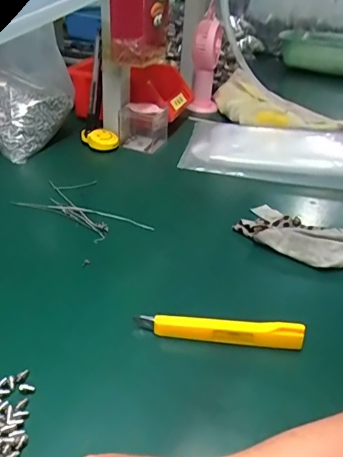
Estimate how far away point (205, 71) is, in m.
0.781
